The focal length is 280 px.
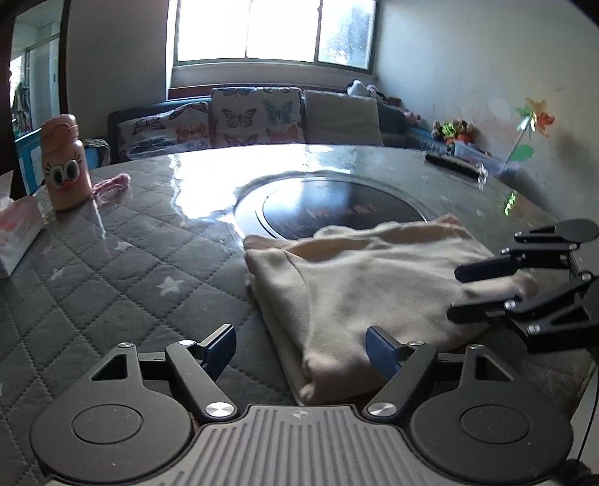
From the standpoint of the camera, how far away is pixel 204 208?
34.4 cm

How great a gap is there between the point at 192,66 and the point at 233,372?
8.862ft

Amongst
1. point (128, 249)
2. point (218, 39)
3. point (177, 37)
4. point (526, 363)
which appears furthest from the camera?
point (218, 39)

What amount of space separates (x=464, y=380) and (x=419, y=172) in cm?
60.6

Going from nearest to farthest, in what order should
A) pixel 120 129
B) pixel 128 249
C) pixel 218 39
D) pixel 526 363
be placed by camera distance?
pixel 526 363 < pixel 128 249 < pixel 120 129 < pixel 218 39

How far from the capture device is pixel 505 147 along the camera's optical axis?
1.435m

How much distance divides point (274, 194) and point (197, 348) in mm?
325

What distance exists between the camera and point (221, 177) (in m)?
0.439

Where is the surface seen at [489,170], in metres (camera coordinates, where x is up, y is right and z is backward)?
(0.571, 1.168, -1.377)

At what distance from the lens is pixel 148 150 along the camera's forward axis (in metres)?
1.391

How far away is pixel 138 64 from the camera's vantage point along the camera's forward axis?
1.301 metres

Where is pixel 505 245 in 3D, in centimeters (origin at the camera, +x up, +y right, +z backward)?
(2.5, 31.1, -34.3)

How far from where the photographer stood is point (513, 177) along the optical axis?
1.340 meters

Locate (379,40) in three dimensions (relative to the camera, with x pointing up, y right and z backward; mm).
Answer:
(2467, 862, -2270)

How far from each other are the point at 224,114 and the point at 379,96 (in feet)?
4.308

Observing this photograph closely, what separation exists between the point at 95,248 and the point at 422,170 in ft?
2.149

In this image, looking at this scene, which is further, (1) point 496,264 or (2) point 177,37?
(2) point 177,37

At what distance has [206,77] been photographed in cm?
201.3

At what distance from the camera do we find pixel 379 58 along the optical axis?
7.877ft

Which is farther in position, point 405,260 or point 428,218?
point 428,218

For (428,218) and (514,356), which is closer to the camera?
(514,356)

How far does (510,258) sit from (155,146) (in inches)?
70.52

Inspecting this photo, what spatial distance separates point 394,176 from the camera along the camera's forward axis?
518 mm
